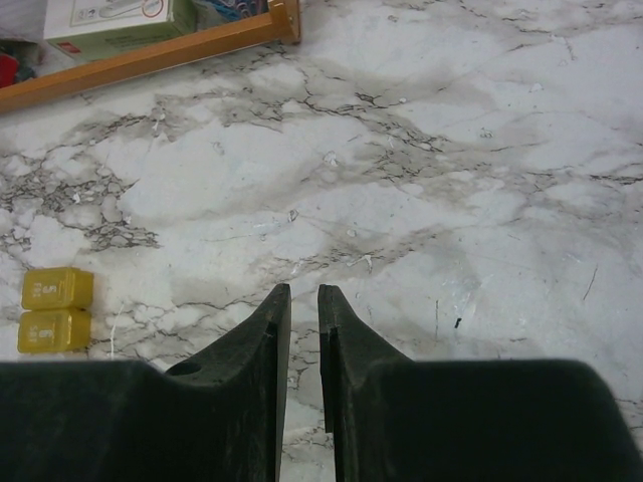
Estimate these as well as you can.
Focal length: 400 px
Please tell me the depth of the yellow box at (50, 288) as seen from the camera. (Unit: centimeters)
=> 27.2
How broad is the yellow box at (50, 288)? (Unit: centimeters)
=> 2.7
